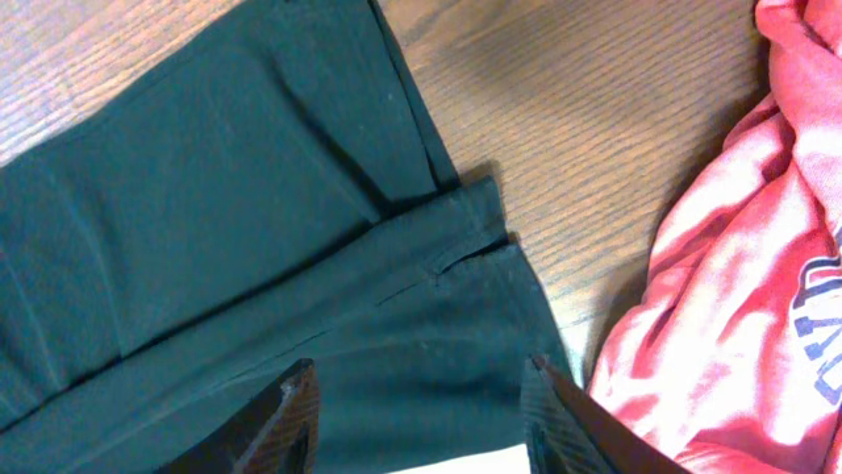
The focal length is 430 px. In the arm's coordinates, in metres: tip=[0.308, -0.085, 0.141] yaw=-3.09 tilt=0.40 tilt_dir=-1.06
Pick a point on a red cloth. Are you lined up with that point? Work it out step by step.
Red cloth: at (717, 375)
Spot straight below the gripper: (468, 278)
Error right in the image ~ 0.127 m
Error up in the image ~ -0.043 m
Image right, in the arm's axes = (cos(yaw), sin(yaw)) = (cos(-3.09), sin(-3.09)) = (-0.999, -0.052)
Image up, in the arm's axes = (-sin(yaw), cos(yaw)) = (0.052, -0.999)
Move = error right * image right + error up * image up = 0.127 * (-0.999, -0.052) + (-0.043) * (0.052, -0.999) = (-0.129, 0.036) m
Target = tip + move = (0.308, -0.085) + (-0.129, 0.036) = (0.179, -0.049) m
Distance to move = sqrt((-0.129)**2 + 0.036**2) = 0.134 m
Lined up (within 0.02 m)? 0.134 >= 0.02, so no
